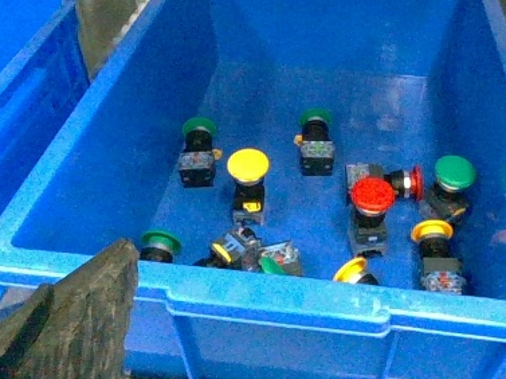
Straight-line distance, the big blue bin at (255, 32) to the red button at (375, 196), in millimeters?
356 millimeters

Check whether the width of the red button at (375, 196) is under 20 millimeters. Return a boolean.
false

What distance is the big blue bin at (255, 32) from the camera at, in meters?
0.751 meters

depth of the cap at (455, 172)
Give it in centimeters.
51.4 centimeters

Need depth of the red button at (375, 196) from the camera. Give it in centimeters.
49.3 centimeters

